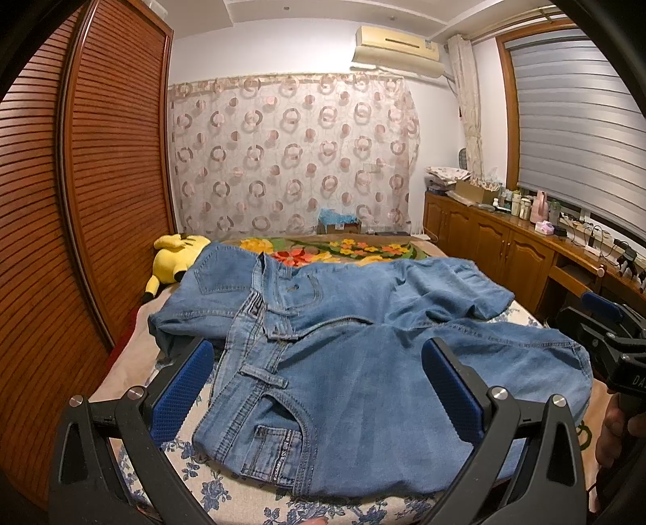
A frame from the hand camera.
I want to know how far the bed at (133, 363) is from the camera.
approx. 22.2 in
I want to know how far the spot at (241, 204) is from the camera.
approx. 79.6 in
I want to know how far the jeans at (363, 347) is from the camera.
approx. 11.2 in
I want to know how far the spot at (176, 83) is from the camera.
approx. 57.7 in
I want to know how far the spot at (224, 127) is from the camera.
approx. 68.2 in
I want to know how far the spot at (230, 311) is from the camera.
approx. 13.0 in
